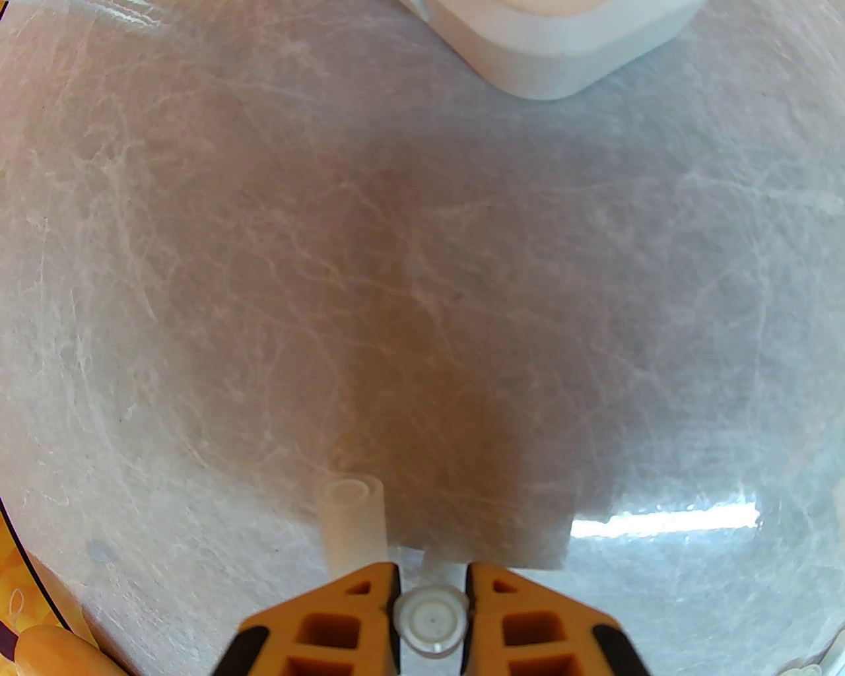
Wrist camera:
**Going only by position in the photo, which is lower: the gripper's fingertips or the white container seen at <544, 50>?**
the gripper's fingertips

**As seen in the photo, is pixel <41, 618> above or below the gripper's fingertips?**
below

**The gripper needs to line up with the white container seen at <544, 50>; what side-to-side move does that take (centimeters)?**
right 2.3

